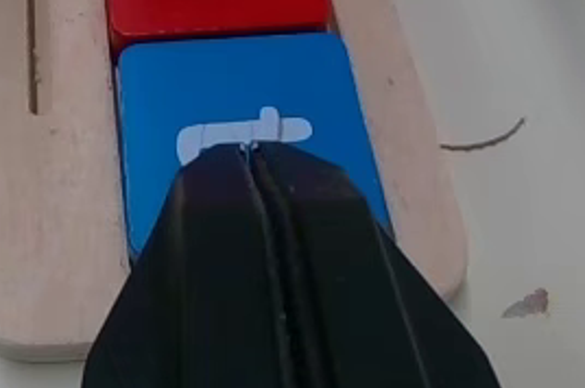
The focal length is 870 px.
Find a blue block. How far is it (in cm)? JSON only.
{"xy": [265, 90], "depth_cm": 11.5}
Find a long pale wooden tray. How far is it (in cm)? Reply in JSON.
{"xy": [51, 234], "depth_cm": 11.4}
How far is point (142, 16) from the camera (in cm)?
12.3
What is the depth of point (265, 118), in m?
0.113
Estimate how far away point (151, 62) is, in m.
0.119
